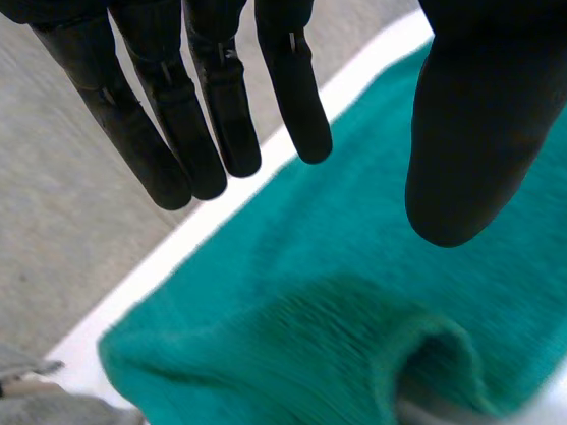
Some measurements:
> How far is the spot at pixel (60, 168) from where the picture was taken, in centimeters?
59.1cm
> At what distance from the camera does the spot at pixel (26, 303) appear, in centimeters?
57.3cm
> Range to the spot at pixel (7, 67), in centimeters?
53.5cm
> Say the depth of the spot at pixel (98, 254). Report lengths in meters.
0.635m
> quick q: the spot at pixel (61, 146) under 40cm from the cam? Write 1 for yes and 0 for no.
0
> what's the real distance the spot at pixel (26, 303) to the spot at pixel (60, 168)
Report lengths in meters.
0.206m
